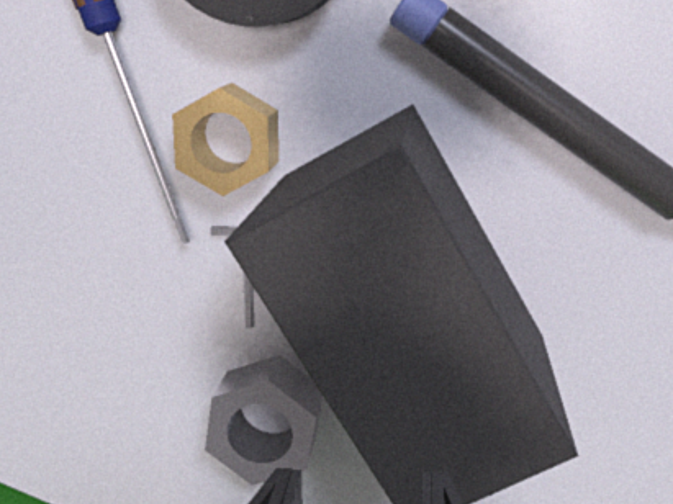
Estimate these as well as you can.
<question>For this image, determine the depth of the hex key seen at (246,285). Tell me briefly.</question>
<answer>Close to 28.6cm.</answer>
<question>I'd like the distance from the camera to the block seen at (406,316). Tell me briefly.</question>
<answer>Roughly 19.9cm from the viewpoint.</answer>
<question>Could you check which is nearer to the camera, the point at (272,233) or the nut seen at (205,159)? Tell me briefly.</question>
<answer>I'd say the point at (272,233).</answer>
<question>The marker seen at (552,110) closer than the point at (552,336)? True or false?</question>
<answer>true</answer>
<question>Is the distance from the camera to the point at (583,53) smaller than the distance from the camera to the point at (271,432)? True or false?</question>
<answer>true</answer>
